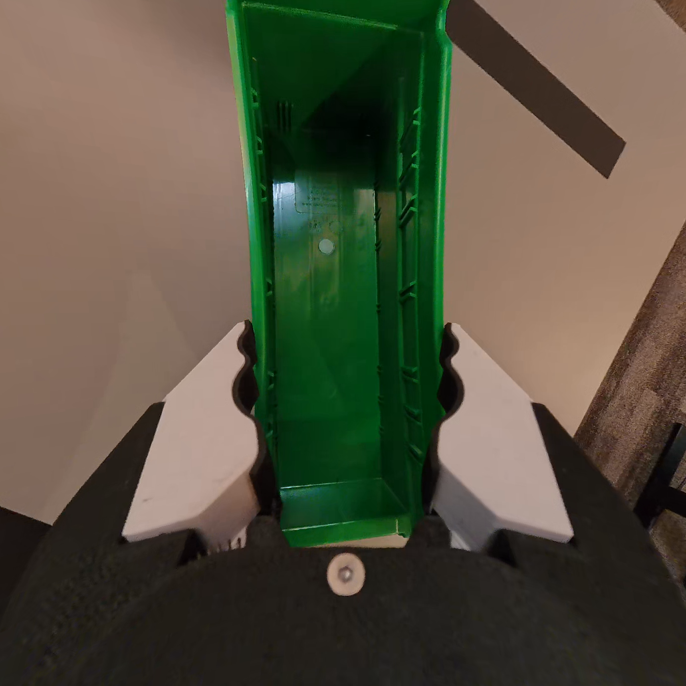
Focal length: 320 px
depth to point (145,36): 0.28 meters
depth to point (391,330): 0.20 meters
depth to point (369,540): 0.32 meters
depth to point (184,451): 0.07 meters
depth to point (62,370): 0.27 meters
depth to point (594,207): 0.35 meters
